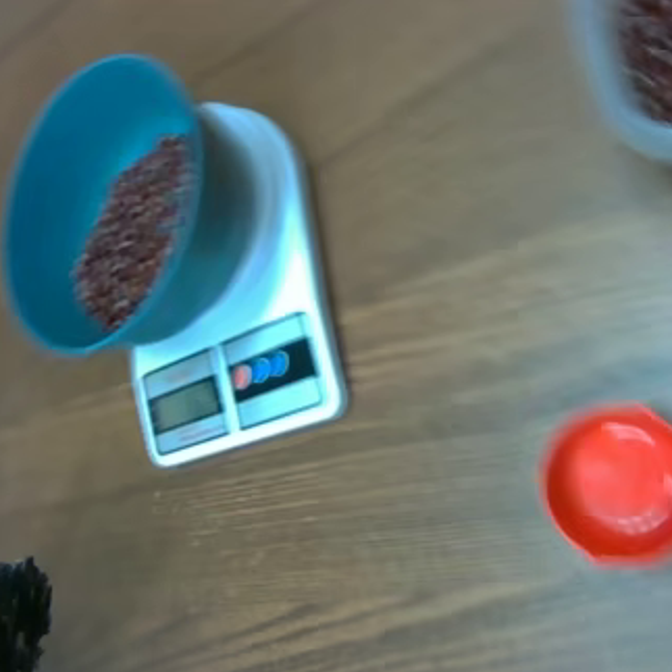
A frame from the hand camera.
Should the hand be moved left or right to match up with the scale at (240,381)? Left.
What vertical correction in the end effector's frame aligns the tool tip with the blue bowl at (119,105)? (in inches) Up: 1.6 in.
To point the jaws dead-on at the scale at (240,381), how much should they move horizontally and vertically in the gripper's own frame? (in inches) Left: 3.4 in, down: 4.4 in.
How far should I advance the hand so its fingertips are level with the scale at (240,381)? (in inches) Roughly 11.5 in.
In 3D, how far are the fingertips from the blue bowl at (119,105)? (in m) Roughly 0.397 m.
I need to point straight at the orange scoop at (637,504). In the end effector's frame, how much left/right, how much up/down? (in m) Right: 0.107 m, down: 0.103 m.
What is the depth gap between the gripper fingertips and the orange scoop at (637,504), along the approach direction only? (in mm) Roughly 160 mm.
